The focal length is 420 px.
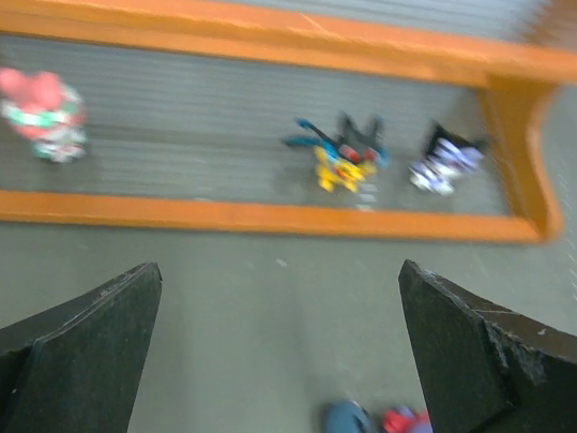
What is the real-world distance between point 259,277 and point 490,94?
0.982ft

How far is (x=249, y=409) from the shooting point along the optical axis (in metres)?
0.270

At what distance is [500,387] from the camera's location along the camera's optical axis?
8.2 centimetres

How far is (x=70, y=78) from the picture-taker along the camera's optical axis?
1.113ft

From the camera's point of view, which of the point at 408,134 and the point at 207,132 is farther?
the point at 408,134

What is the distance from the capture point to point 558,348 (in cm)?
7.4

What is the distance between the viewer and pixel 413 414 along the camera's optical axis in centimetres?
28.2

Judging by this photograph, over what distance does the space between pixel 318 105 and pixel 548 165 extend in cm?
24.0

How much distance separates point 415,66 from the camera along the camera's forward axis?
1.383 ft

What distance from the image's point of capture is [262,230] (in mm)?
308

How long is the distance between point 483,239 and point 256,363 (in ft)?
0.679

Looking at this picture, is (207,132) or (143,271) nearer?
(143,271)

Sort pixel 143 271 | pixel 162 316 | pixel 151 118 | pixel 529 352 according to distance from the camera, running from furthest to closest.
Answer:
1. pixel 151 118
2. pixel 162 316
3. pixel 143 271
4. pixel 529 352

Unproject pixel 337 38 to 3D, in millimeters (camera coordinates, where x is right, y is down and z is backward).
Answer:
(24, -87, -205)

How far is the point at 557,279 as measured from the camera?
14.40 inches

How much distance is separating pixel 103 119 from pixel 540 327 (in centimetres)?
32.9

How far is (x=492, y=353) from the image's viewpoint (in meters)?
0.085

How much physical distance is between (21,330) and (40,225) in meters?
0.238

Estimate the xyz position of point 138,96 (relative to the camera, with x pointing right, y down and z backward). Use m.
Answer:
(-0.126, -0.100, -0.346)

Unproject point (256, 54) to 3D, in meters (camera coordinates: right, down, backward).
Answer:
(-0.030, -0.151, -0.388)

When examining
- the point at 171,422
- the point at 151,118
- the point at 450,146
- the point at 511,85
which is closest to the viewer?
the point at 171,422

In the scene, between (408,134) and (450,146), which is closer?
(450,146)

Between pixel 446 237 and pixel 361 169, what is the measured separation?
0.097 meters
